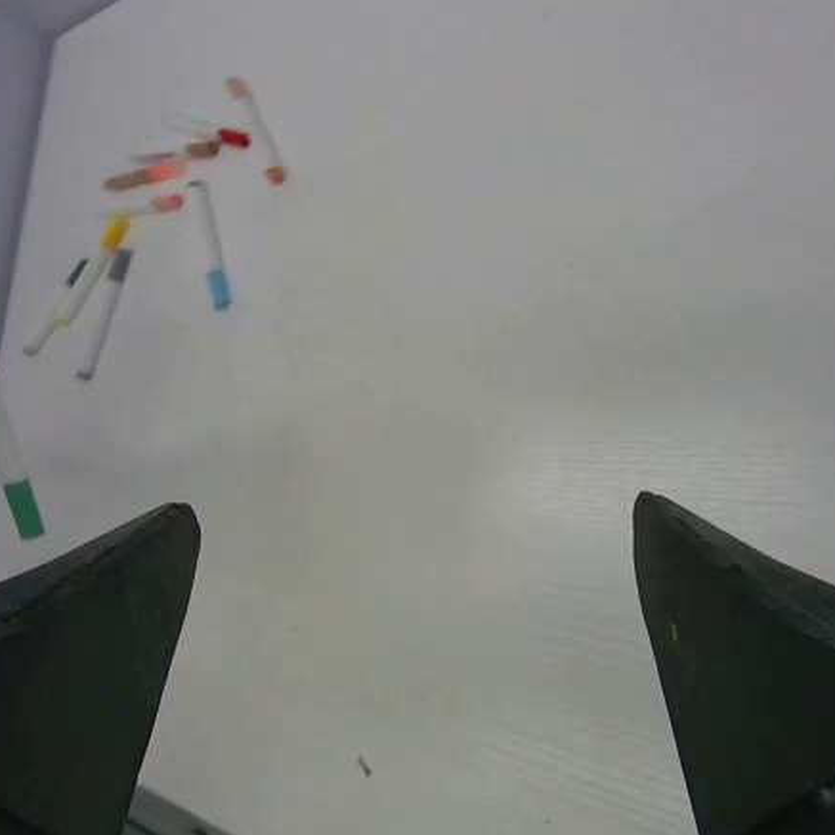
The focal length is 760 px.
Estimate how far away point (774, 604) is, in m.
0.088
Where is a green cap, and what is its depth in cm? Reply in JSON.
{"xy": [25, 514], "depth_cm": 37.5}
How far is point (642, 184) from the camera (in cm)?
36.9
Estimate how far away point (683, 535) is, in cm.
11.7
